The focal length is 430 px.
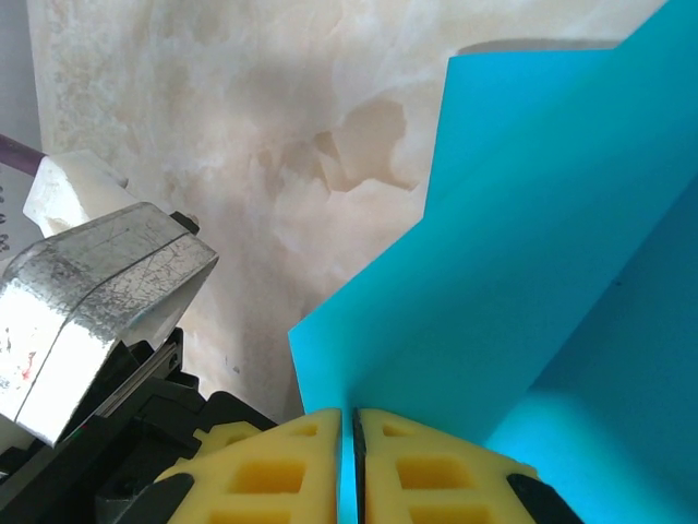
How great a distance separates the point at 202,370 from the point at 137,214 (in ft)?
0.517

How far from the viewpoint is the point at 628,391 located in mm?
76

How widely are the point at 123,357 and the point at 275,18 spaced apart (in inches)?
5.16

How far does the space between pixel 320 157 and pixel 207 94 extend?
0.285ft

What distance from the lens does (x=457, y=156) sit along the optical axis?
10.5 centimetres

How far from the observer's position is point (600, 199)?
0.236ft

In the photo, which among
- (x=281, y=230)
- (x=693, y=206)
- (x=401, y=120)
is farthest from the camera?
(x=281, y=230)

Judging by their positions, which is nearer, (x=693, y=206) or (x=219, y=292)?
(x=693, y=206)

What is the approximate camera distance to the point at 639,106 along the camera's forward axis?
0.068m

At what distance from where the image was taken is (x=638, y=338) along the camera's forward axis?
74 millimetres

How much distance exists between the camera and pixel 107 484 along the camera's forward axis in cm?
11.1

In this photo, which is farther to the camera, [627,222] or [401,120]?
[401,120]

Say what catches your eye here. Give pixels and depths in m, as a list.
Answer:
- paper (524, 284): 0.077 m

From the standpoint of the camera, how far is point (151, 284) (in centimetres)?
8.5

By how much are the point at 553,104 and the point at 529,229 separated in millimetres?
23

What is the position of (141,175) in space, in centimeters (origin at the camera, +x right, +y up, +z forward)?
(-13.3, 5.8, 27.3)

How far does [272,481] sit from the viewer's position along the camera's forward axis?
71 mm

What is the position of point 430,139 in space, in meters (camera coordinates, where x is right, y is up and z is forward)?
(0.022, 0.034, 0.116)
